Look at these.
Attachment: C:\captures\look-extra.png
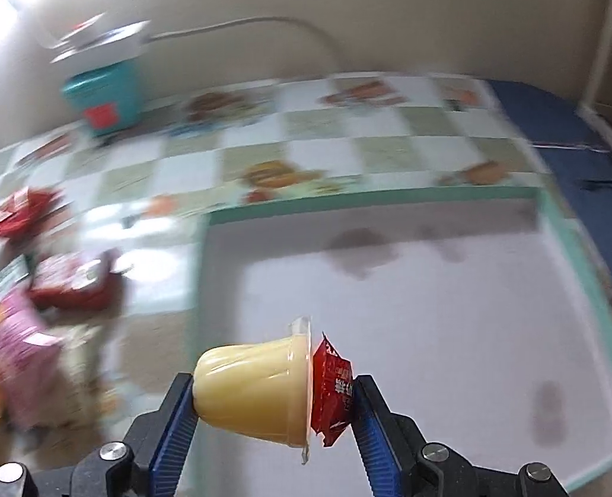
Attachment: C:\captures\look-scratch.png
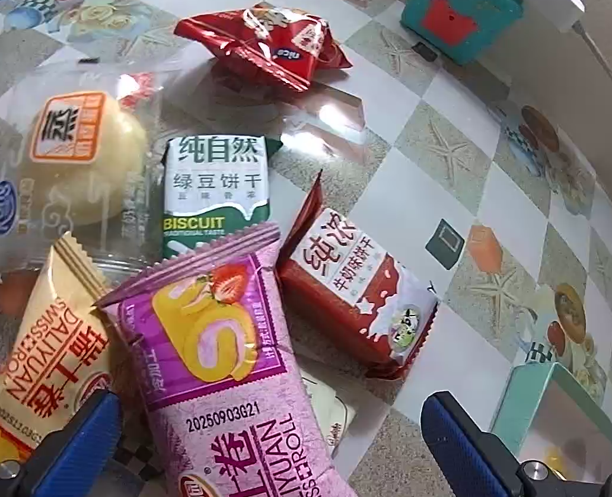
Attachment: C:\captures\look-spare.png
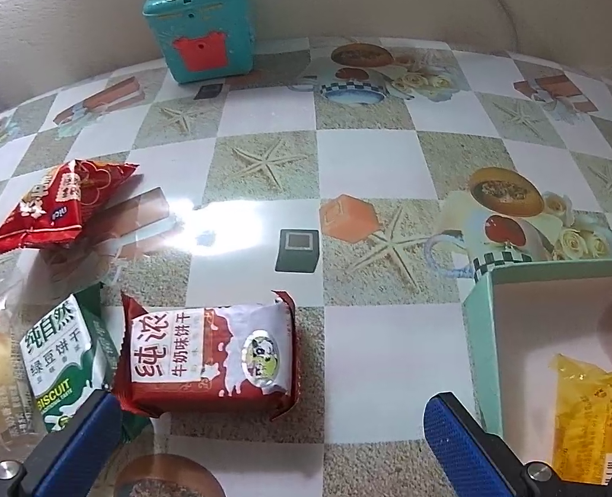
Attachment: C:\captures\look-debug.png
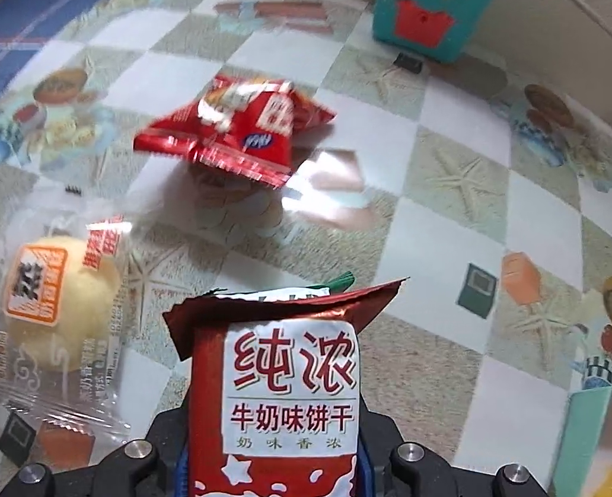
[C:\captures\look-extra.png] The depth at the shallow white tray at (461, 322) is 9.0 inches.
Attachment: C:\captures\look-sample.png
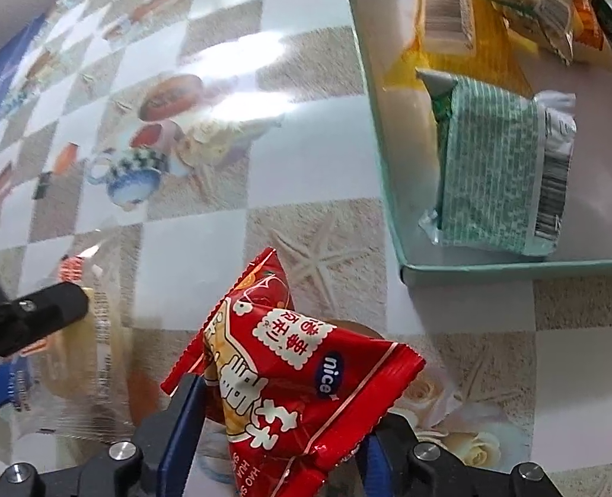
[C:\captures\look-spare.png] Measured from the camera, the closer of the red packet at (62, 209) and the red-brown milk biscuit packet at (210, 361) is the red-brown milk biscuit packet.
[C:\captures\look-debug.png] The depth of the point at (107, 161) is 7.1 inches.
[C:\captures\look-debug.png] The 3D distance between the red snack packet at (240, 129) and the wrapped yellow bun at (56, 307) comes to 4.0 inches.
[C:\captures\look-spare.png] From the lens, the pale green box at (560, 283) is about 5.7 inches away.
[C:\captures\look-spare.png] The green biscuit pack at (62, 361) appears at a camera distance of 5.0 inches.
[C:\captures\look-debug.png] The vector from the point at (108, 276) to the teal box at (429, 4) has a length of 9.9 inches.
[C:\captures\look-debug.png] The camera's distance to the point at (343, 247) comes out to 6.8 inches.
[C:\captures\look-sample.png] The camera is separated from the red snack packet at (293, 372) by 3.7 inches.
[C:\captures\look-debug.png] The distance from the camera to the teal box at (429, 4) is 7.9 inches.
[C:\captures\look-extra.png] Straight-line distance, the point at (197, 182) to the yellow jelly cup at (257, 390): 10.5 inches.
